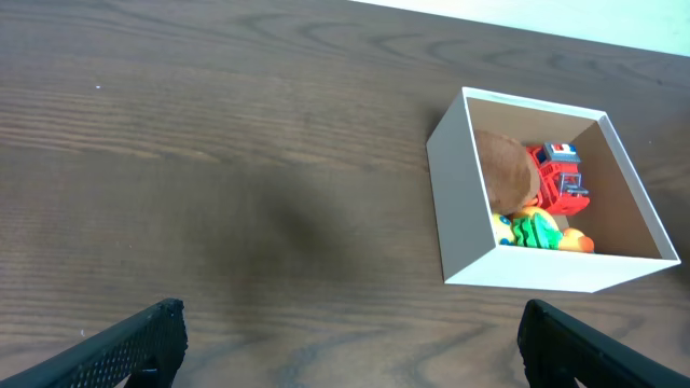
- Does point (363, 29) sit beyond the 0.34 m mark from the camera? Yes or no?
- Yes
